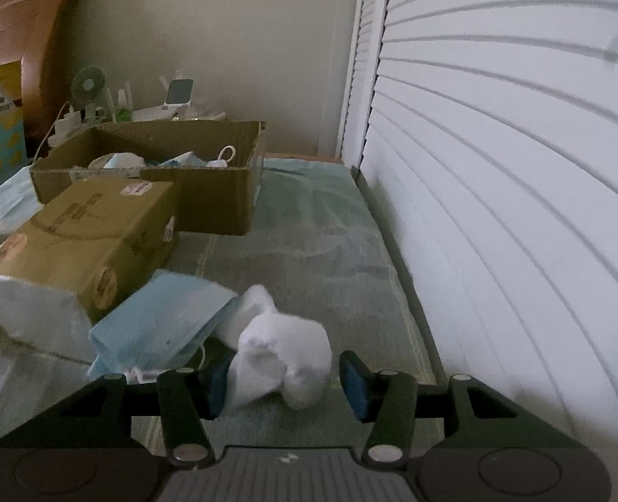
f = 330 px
1. how far between the white fluffy wad at pixel <282, 348> and the spot at pixel <229, 46>
[centimetres] Leave out the unit.
94.5
2. From the spot at pixel <370, 149>, how far is the spot at pixel <419, 296>, in centimetres? Leave out the unit.
26.4
